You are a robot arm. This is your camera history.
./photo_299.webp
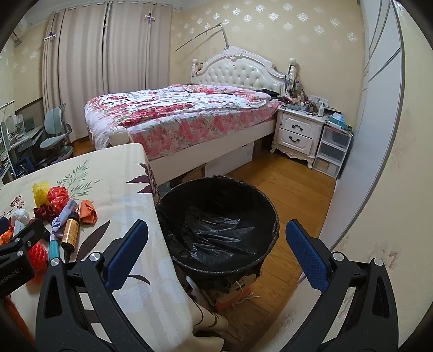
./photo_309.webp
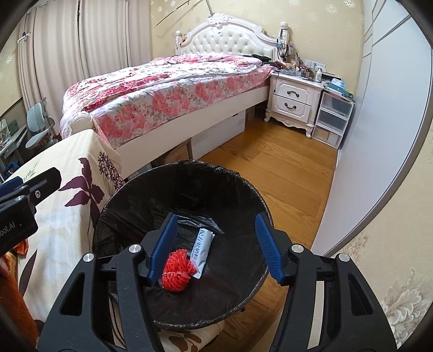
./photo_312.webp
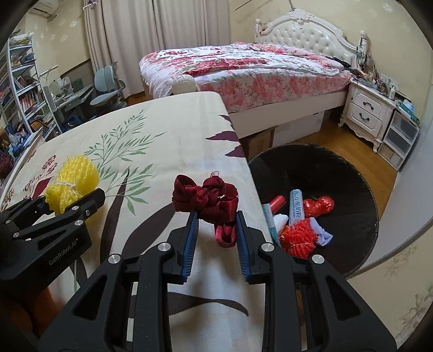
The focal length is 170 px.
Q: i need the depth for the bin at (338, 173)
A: Approximately 0.293 metres.
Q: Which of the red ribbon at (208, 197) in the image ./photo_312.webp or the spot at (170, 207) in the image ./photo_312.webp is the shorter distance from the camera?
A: I'd say the red ribbon at (208, 197) in the image ./photo_312.webp.
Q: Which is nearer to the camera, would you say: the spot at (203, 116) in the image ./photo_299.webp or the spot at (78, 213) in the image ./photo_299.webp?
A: The spot at (78, 213) in the image ./photo_299.webp is nearer the lens.
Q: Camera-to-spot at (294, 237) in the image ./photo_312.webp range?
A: Depth: 0.251 metres.
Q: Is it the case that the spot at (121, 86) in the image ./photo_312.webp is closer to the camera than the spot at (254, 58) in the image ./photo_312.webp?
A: nope
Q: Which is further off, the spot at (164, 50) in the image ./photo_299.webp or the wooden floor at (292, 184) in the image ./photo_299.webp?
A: That would be the spot at (164, 50) in the image ./photo_299.webp.
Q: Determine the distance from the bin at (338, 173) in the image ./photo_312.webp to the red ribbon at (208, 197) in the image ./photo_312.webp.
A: Around 0.325 metres, point to point.
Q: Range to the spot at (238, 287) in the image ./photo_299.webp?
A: Looks like 0.429 metres.
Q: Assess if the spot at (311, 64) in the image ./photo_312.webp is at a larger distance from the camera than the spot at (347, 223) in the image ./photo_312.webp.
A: yep
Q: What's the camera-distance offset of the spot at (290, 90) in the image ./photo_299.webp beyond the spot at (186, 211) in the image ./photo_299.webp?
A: Just about 1.335 metres.
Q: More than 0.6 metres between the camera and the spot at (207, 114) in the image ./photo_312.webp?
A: nope
